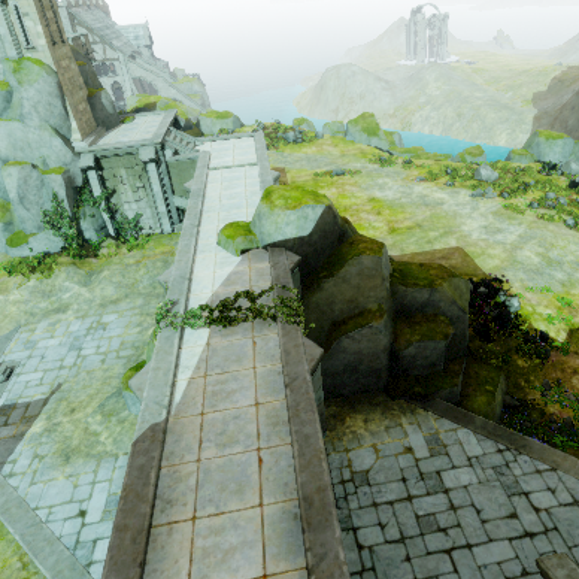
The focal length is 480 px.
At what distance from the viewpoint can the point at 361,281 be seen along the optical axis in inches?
689

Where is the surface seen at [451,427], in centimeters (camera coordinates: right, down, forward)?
(559, 463, 1674)

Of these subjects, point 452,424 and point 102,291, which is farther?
point 102,291

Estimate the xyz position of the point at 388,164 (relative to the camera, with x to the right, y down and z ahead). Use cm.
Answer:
(819, -1033, 3782)

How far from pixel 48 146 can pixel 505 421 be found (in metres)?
26.7

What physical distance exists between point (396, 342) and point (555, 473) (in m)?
6.31

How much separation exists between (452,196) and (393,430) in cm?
2015

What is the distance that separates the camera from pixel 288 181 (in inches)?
1467

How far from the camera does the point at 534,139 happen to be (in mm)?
34847

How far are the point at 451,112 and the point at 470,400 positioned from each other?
59.8m

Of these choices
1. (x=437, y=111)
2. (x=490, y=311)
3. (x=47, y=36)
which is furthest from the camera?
(x=437, y=111)

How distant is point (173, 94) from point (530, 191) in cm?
5432

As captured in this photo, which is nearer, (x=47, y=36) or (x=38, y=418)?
(x=38, y=418)

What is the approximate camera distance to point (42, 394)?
20.6m

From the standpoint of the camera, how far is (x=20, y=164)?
2608cm

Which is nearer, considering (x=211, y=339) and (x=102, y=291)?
(x=211, y=339)

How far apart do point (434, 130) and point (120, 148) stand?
5271 centimetres

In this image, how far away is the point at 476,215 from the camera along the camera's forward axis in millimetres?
29031

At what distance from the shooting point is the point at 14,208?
27.2 meters

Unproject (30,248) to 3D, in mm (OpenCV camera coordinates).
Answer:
(-14291, -2452, 27450)

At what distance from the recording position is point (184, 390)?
12.9 meters

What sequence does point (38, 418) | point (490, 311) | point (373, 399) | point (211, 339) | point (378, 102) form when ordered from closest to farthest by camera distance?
point (211, 339) → point (373, 399) → point (38, 418) → point (490, 311) → point (378, 102)

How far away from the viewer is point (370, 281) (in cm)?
1747
